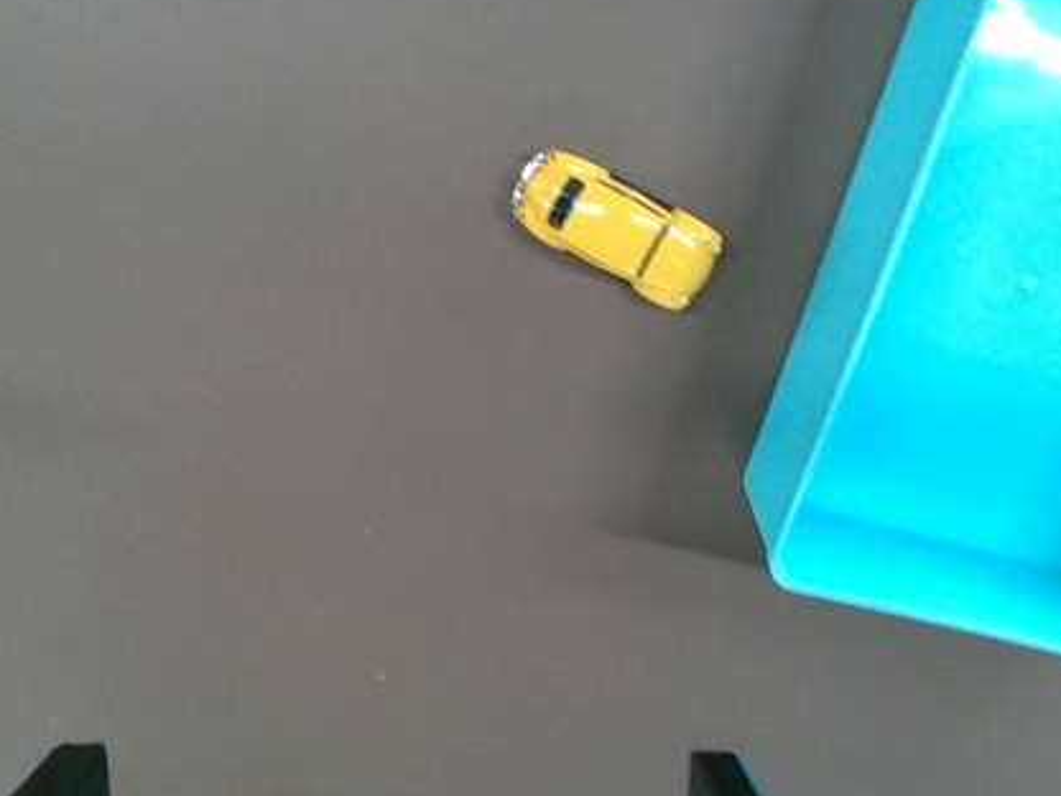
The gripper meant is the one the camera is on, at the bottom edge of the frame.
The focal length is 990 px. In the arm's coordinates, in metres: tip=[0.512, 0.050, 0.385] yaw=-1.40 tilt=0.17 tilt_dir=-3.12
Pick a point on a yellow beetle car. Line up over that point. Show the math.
Yellow beetle car: at (618, 228)
Where the gripper would land: (463, 324)
Gap right in the image: about 0.078 m
Gap up in the image: about 0.054 m
Image right, in the arm's axes = (cos(yaw), sin(yaw)) = (cos(-1.40), sin(-1.40)) = (0.170, -0.985)
Image up, in the arm's axes = (-sin(yaw), cos(yaw)) = (0.985, 0.170)
Move = gap right * image right + gap up * image up = 0.078 * (0.170, -0.985) + 0.054 * (0.985, 0.170) = (0.066, -0.068) m
New position = tip + move = (0.512, 0.050) + (0.066, -0.068) = (0.578, -0.018) m
Length of the move = sqrt(0.066^2 + (-0.068)^2) = 0.095 m
Lined up to begin with (within 0.02 m)? 0.095 >= 0.02, so no
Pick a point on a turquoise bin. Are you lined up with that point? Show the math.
Turquoise bin: at (832, 325)
Where the gripper would land: (463, 324)
Gap right in the image: about 0.176 m
Gap up in the image: about 0.012 m
Image right, in the arm's axes = (cos(yaw), sin(yaw)) = (cos(-1.40), sin(-1.40)) = (0.170, -0.985)
Image up, in the arm's axes = (-sin(yaw), cos(yaw)) = (0.985, 0.170)
Move = gap right * image right + gap up * image up = 0.176 * (0.170, -0.985) + 0.012 * (0.985, 0.170) = (0.042, -0.171) m
New position = tip + move = (0.512, 0.050) + (0.042, -0.171) = (0.554, -0.121) m
Length of the move = sqrt(0.042^2 + (-0.171)^2) = 0.176 m
Lined up (within 0.02 m)? 0.176 >= 0.02, so no
